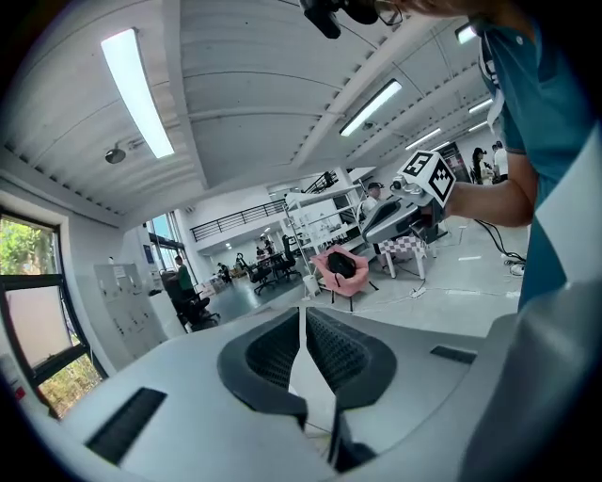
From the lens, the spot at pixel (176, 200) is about 2.16 meters away.
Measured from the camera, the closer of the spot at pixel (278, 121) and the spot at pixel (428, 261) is the spot at pixel (278, 121).
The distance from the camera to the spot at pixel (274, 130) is 2.02 meters.
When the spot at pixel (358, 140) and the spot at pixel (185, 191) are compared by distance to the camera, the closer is the spot at pixel (185, 191).
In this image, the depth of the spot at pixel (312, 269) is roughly 3.61 meters.
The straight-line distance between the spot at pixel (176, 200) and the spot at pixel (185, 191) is 0.26 meters.
